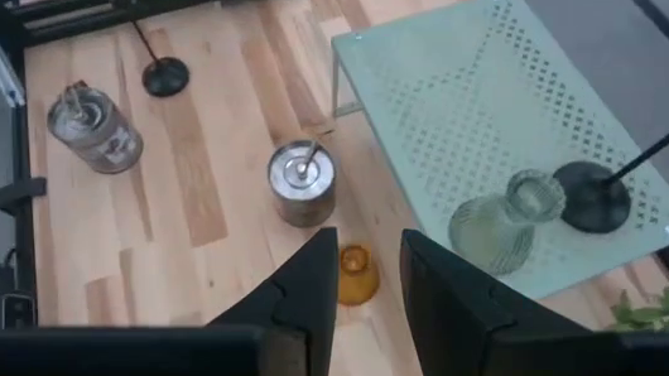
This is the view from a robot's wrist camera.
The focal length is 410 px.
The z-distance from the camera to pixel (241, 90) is 0.599 meters.
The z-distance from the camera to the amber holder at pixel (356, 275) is 0.417 meters.
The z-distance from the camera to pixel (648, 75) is 1.717 meters.
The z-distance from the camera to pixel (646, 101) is 1.661 meters.
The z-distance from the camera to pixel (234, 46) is 0.632 meters.
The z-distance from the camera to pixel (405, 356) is 0.460 meters.
